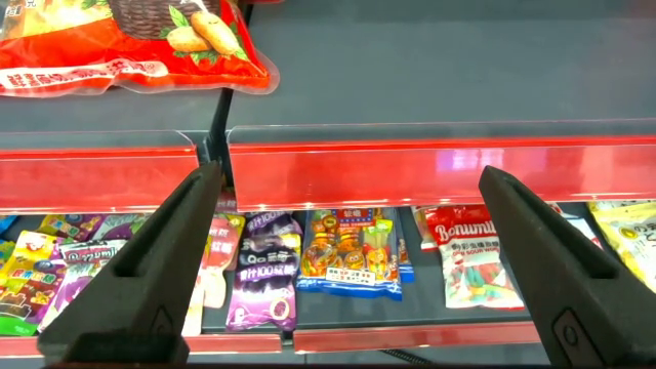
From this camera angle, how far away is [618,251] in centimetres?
52.4

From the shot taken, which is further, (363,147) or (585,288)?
(363,147)

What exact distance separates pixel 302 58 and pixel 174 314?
180 mm

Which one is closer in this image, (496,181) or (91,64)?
(496,181)

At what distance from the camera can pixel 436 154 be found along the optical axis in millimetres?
175

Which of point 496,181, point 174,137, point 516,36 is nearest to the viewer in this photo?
point 496,181

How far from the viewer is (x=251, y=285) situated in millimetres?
496

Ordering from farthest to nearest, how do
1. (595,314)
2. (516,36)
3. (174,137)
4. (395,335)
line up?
(395,335), (516,36), (174,137), (595,314)

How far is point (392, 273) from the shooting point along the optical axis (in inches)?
19.08

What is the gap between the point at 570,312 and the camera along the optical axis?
8.1 cm

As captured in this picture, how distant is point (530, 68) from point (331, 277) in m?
0.355

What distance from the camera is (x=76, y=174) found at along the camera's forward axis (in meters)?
0.169

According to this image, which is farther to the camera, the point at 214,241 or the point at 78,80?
the point at 214,241

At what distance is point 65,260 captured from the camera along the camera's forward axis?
0.512 meters

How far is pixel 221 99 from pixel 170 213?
0.109 meters

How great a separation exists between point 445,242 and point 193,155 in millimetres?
441

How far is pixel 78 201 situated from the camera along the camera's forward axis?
176 millimetres

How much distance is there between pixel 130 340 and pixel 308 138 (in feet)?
0.402

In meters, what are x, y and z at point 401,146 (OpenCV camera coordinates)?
(0.038, -0.022, 0.173)

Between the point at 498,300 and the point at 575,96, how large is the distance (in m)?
0.371

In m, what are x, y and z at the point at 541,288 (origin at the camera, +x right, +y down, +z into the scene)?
(0.059, 0.027, 0.092)

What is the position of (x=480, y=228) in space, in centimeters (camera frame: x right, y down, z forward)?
(23.9, 6.2, 52.8)

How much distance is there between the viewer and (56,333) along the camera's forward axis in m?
0.065
